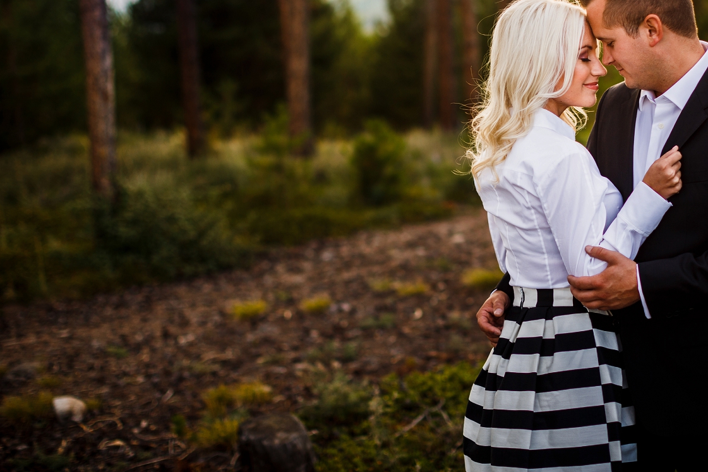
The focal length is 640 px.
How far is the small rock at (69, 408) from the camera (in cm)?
452.0
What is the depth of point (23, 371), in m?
5.20
